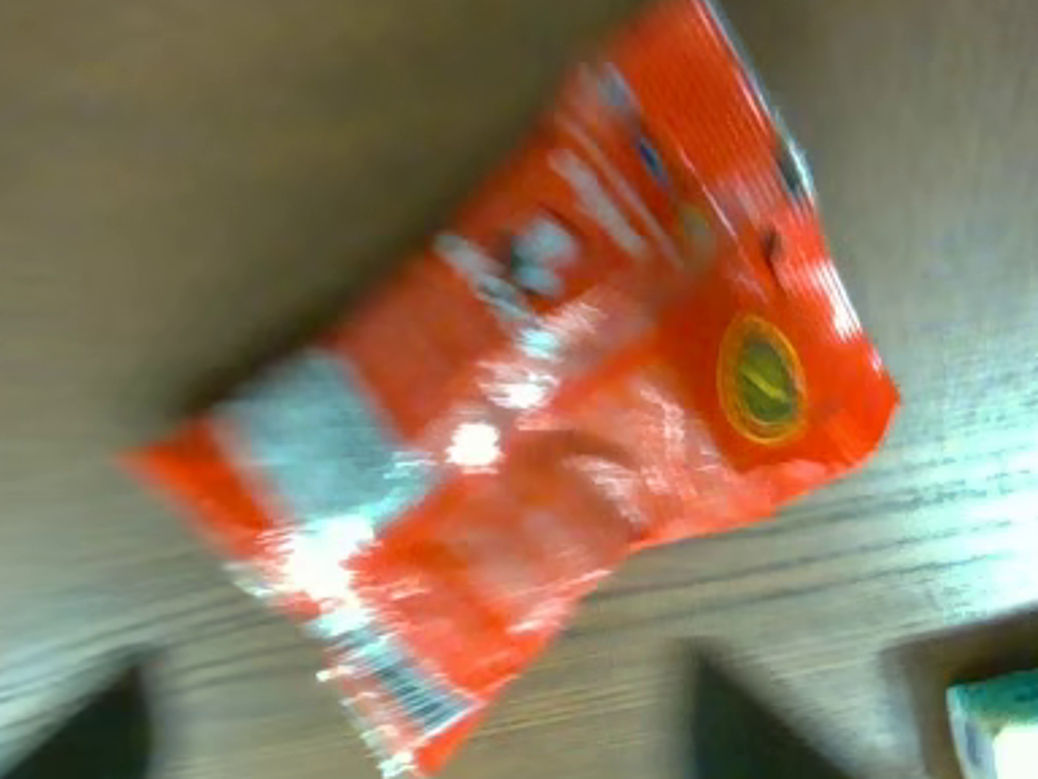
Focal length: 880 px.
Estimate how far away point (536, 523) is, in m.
0.195
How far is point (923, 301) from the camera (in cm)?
21.5
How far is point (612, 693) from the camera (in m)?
0.243
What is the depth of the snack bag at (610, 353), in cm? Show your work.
True span ≈ 14.9 cm
Edge pixels: (294, 616), (810, 188)
Apparent span = sqrt((810 - 294)^2 + (616 - 188)^2) = 670 px
Depth = focal length * true span / apparent span = 880 * 14.9 / 670 = 19.6 cm
